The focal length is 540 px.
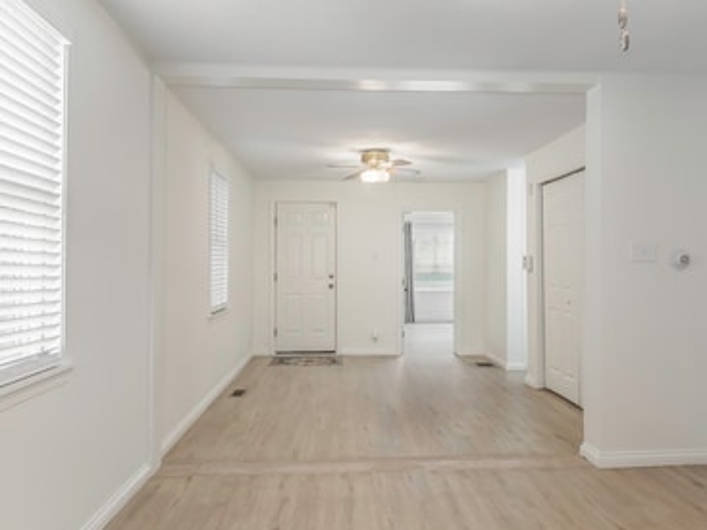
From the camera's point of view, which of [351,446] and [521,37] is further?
[351,446]

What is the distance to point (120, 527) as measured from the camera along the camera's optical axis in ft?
8.52

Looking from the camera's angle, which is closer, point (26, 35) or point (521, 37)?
point (26, 35)

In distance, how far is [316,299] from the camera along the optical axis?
752 cm

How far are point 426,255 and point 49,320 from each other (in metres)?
10.4

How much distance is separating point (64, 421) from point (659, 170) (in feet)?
11.3

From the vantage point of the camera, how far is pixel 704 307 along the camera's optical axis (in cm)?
325

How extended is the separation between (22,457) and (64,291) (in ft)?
2.09

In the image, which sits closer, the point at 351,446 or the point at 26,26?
the point at 26,26

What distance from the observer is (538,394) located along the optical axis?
5074 mm

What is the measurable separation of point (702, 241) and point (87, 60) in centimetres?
350

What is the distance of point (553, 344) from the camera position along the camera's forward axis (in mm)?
5087

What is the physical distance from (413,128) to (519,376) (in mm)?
3094

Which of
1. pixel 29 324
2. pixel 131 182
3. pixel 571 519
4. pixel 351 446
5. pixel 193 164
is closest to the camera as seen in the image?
pixel 29 324

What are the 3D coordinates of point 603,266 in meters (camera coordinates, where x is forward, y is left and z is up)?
(3.25, -1.56, -0.01)

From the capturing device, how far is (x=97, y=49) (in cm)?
264

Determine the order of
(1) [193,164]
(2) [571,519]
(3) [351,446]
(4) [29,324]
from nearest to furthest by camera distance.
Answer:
(4) [29,324] < (2) [571,519] < (3) [351,446] < (1) [193,164]

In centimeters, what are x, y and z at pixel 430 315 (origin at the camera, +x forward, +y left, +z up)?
(1210, -178, -114)

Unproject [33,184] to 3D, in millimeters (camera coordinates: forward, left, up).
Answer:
(2107, 1150, 289)

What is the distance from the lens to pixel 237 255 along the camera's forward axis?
6371mm

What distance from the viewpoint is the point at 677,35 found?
2721 millimetres

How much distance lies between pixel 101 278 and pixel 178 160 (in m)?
1.52

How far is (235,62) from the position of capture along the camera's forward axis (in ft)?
10.8
